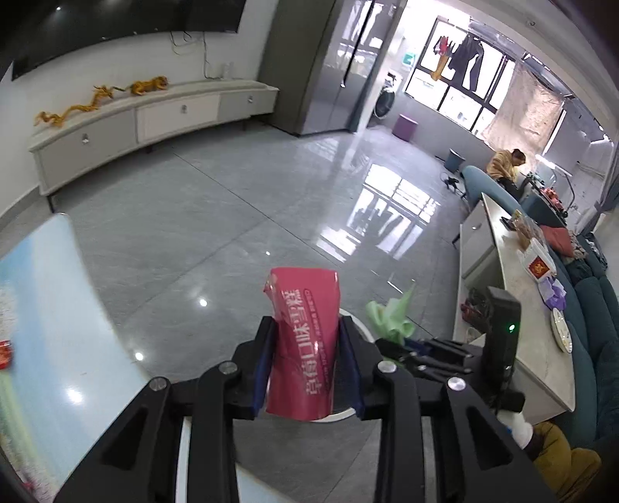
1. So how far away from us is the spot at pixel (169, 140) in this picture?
133.0 centimeters
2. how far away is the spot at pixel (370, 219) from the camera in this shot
130.0 centimeters
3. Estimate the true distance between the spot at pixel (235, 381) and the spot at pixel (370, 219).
131.9 centimeters
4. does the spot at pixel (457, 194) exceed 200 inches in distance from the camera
no
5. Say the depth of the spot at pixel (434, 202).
180.4 centimeters
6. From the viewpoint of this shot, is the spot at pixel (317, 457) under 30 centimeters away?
no
